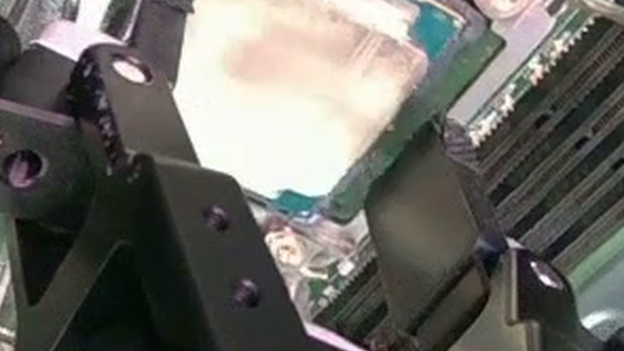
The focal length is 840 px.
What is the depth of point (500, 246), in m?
0.12
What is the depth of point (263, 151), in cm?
16.0
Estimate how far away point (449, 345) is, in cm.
11.4
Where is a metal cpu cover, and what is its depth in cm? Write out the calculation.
Position in the image: (307, 47)
Opposite edges: (193, 6), (387, 123)
Apparent size = √((387 − 193)² + (123 − 6)²) = 227 px
Physical size ≈ 4.2 cm
Distance = focal length × physical size / apparent size = 840 × 4.2 / 227 = 15.5 cm
